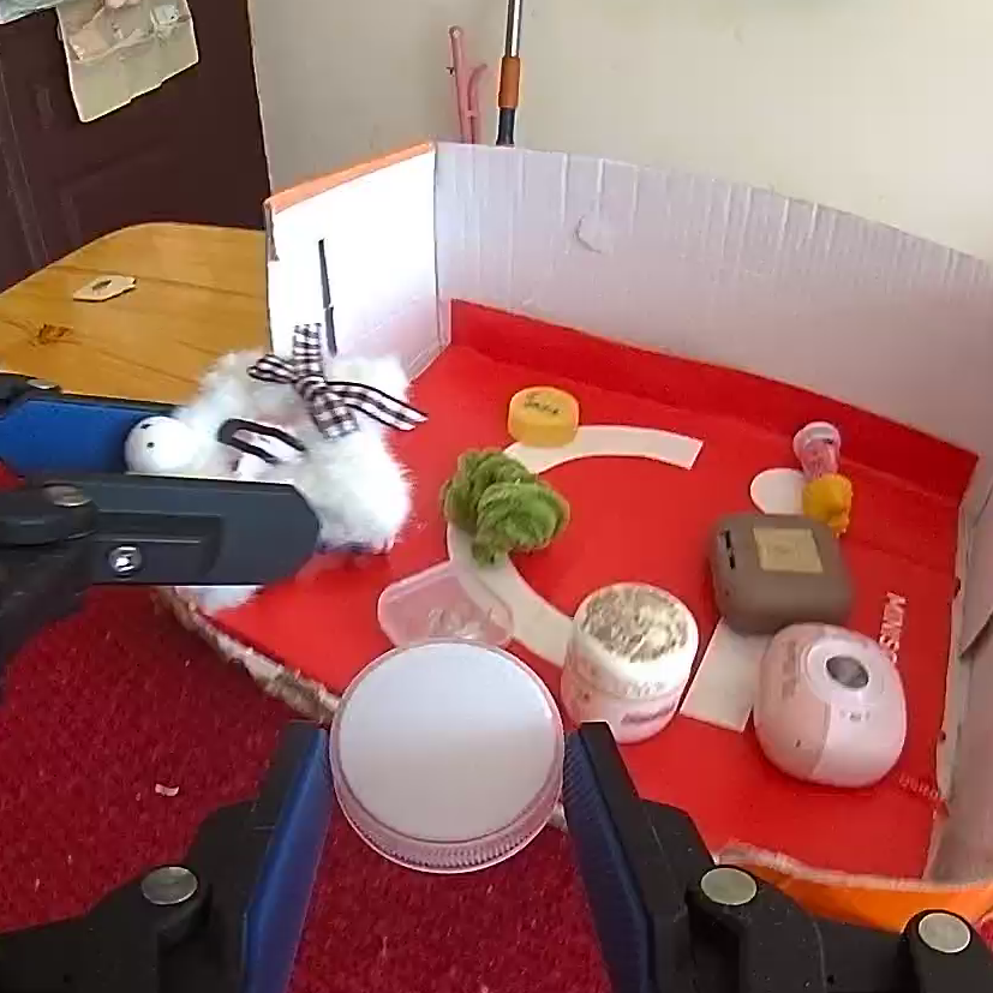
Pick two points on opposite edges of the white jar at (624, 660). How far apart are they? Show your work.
Actual size ≈ 3.3 cm
Edge pixels: (569, 644), (688, 679)
Apparent size = √((688 - 569)² + (679 - 644)²) = 124 px
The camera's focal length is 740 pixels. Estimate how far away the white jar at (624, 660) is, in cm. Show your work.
Distance from the camera = focal length × actual size / apparent size = 740 × 3.3 / 124 = 19.7 cm
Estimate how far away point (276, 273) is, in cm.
25.0
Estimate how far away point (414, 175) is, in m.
0.294
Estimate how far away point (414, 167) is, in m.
0.292
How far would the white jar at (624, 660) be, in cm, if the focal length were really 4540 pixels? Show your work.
Distance from the camera = focal length × actual size / apparent size = 4540 × 3.3 / 124 = 120.8 cm
